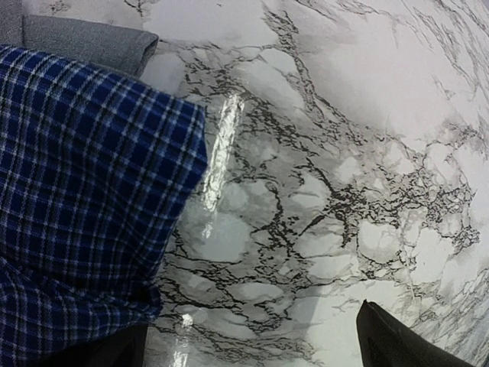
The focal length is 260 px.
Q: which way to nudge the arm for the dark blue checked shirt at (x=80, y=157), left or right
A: Hmm, left.
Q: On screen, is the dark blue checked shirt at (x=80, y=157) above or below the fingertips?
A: In the photo, the dark blue checked shirt at (x=80, y=157) is above the fingertips.
